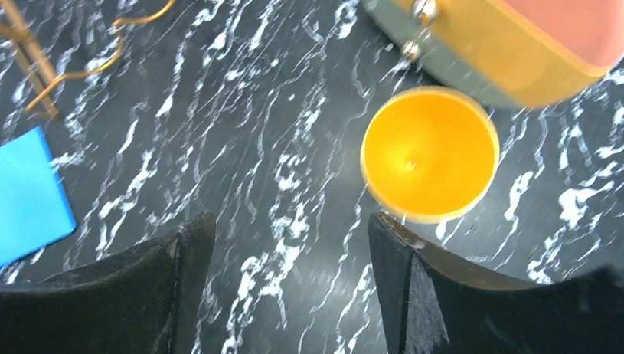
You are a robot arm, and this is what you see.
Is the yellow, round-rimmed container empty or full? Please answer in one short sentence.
The yellow container is empty.
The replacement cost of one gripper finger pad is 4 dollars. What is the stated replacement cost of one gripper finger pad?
4 dollars
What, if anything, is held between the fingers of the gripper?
Nothing
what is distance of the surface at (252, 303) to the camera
39.9cm or so.
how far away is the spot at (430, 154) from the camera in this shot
Somewhere near 24.0cm.
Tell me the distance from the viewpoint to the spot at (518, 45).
The spot at (518, 45) sits about 20.9cm away.
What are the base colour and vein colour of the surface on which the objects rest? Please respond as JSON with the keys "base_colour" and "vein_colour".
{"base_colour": "dark grey", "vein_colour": "white"}
